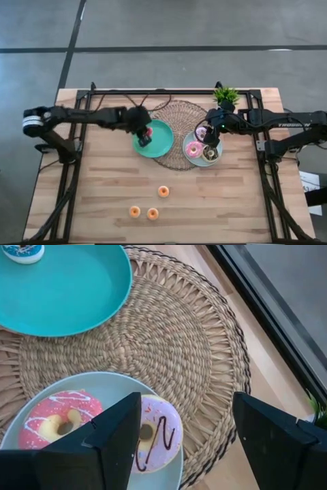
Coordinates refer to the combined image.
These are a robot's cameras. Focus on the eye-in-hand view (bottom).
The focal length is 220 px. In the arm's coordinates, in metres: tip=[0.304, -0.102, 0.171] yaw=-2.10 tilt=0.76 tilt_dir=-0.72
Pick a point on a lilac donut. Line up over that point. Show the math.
Lilac donut: pixel (155, 432)
Where the gripper would land: (157, 430)
Gap right in the image ≈ -0.003 m
Gap up in the image ≈ -0.002 m
Image right, in the arm's axes = (cos(yaw), sin(yaw)) = (cos(-2.10), sin(-2.10)) = (-0.505, -0.863)
Image up, in the arm's axes = (-sin(yaw), cos(yaw)) = (0.863, -0.505)
Move = gap right × image right + gap up × image up = -0.003 × (-0.505, -0.863) + (-0.002) × (0.863, -0.505) = (0.000, 0.004) m
Target = tip + move = (0.304, -0.102) + (0.000, 0.004) = (0.304, -0.098) m
Length of the move = √(0.000² + 0.004²) = 0.004 m
Lined up before the move (within 0.02 m)? 0.004 < 0.02, so yes
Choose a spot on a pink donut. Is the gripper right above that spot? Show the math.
Pink donut: pixel (60, 423)
Where the gripper would land: (157, 430)
Gap right in the image ≈ -0.100 m
Gap up in the image ≈ 0.005 m
Image right, in the arm's axes = (cos(yaw), sin(yaw)) = (cos(-2.10), sin(-2.10)) = (-0.505, -0.863)
Image up, in the arm's axes = (-sin(yaw), cos(yaw)) = (0.863, -0.505)
Move = gap right × image right + gap up × image up = -0.100 × (-0.505, -0.863) + 0.005 × (0.863, -0.505) = (0.055, 0.084) m
Target = tip + move = (0.304, -0.102) + (0.055, 0.084) = (0.359, -0.018) m
Length of the move = √(0.055² + 0.084²) = 0.100 m
Lined up (within 0.02 m)? 0.100 ≥ 0.02, so no
